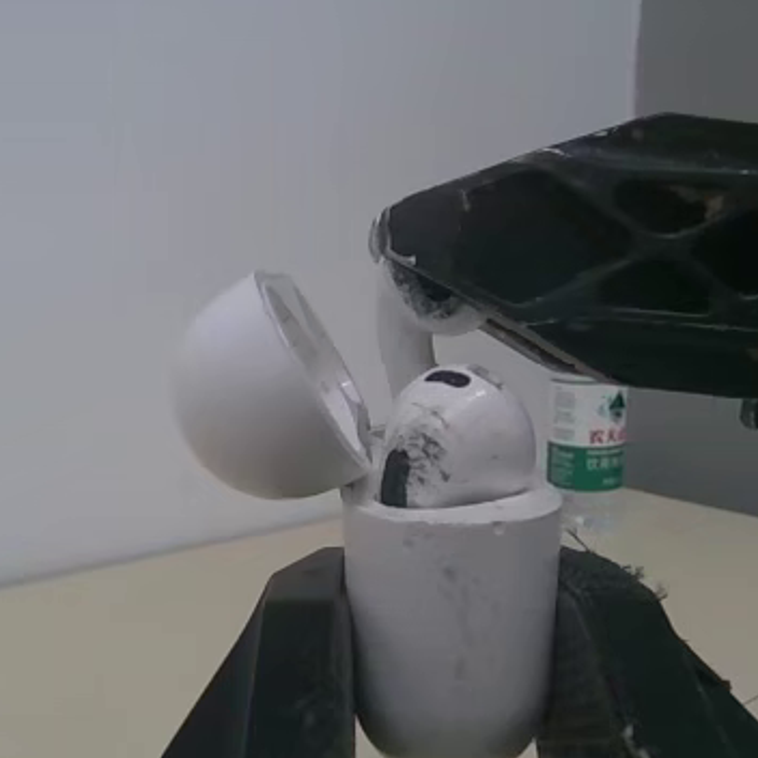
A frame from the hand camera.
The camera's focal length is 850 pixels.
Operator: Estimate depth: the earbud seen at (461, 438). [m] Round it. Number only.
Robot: 0.08
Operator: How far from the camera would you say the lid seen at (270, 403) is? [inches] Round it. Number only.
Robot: 3
